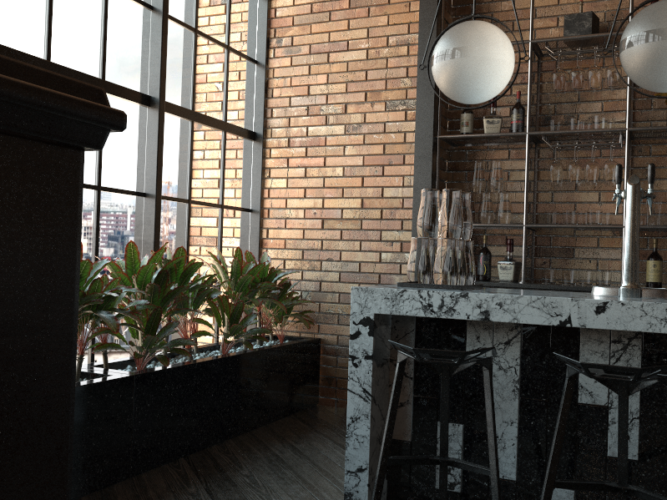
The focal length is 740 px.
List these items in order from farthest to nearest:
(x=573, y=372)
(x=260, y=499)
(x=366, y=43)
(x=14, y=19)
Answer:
(x=366, y=43), (x=14, y=19), (x=260, y=499), (x=573, y=372)

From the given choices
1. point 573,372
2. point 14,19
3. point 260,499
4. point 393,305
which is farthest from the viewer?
point 14,19

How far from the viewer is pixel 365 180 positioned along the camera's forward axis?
5005 mm

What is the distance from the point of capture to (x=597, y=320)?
101 inches

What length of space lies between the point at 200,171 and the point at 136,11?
107 centimetres

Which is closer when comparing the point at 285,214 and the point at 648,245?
the point at 648,245

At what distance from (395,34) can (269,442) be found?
2764 mm

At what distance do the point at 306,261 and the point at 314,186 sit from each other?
53cm

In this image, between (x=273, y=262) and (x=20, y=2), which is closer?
(x=20, y=2)

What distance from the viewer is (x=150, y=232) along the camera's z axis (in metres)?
4.17

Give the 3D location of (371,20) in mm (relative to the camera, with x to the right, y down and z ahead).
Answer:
(252, -1551, 5018)

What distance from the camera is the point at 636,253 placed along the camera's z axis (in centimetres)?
286

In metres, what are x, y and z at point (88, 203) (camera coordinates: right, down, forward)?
(-1.27, -0.24, 3.77)

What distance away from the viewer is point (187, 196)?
4.59 m

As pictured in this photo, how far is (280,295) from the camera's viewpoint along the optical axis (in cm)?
467

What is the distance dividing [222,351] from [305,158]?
1.65 meters

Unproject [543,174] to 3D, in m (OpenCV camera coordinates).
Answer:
(1.38, -0.50, 4.95)

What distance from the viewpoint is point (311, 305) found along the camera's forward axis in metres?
5.14

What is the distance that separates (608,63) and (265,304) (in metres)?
2.67

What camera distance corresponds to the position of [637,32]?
2755 mm

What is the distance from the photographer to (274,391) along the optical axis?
176 inches

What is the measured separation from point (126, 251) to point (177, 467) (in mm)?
1055

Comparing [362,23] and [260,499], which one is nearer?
[260,499]
